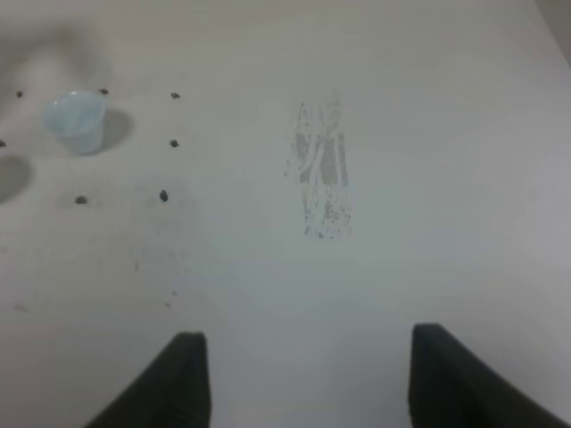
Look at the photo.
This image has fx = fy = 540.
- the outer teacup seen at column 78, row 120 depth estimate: 0.500 m
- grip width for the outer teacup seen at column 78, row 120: 0.051 m
